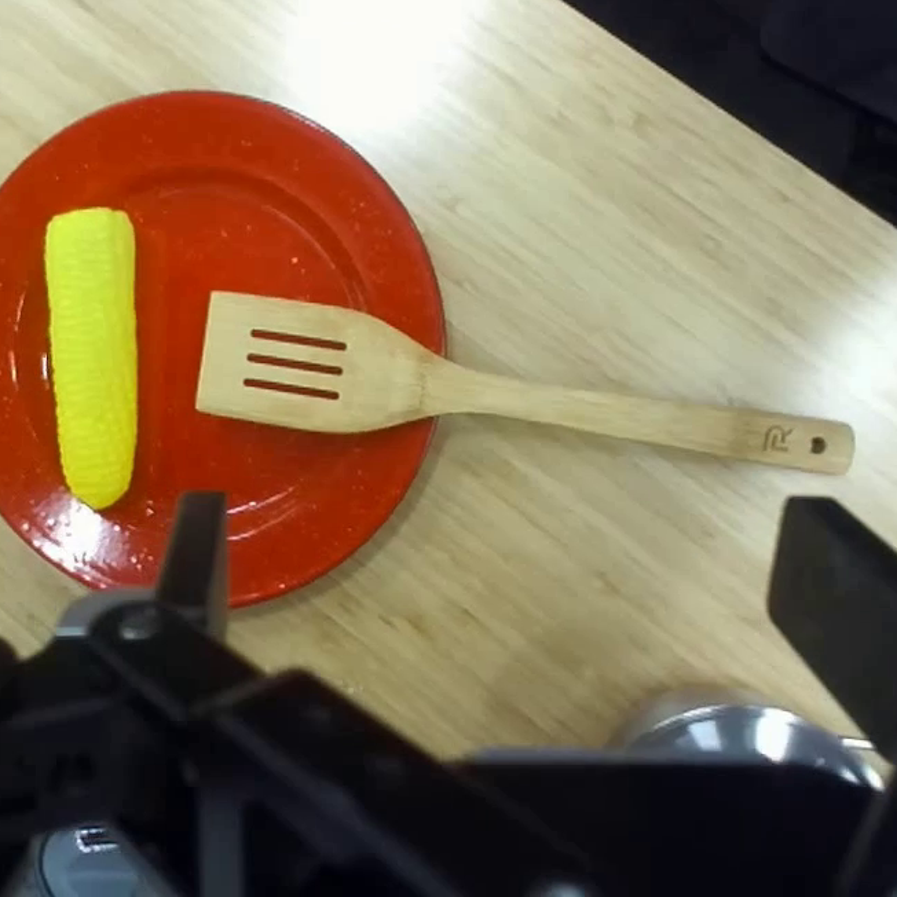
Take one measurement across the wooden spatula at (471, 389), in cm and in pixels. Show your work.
Actual size ≈ 29.9 cm
Edge pixels: (204, 351), (854, 444)
Size in the image = √((854 - 204)² + (444 - 351)²) = 657 px
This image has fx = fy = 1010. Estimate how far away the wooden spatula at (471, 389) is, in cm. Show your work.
Depth = focal length · actual size / size in the image = 1010 · 29.9 / 657 = 46.0 cm
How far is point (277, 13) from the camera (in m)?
0.506
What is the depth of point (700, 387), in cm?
47.3
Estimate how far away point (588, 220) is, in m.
0.481
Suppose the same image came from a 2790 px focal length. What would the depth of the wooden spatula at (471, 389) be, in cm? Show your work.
Depth = focal length · actual size / size in the image = 2790 · 29.9 / 657 = 127.0 cm
